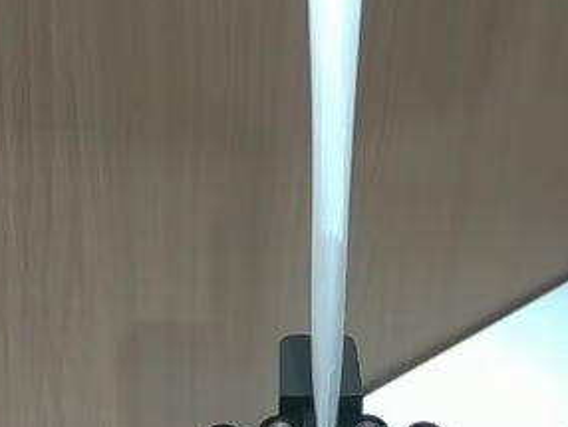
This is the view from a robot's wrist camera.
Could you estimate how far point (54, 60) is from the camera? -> Maybe 25.9 cm.
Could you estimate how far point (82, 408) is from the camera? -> Maybe 33.1 cm.
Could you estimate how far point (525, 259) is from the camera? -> Maybe 56.9 cm.
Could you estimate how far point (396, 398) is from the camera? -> Maybe 49.8 cm.
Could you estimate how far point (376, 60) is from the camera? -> Maybe 36.8 cm.
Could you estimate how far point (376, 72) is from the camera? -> Maybe 37.1 cm.
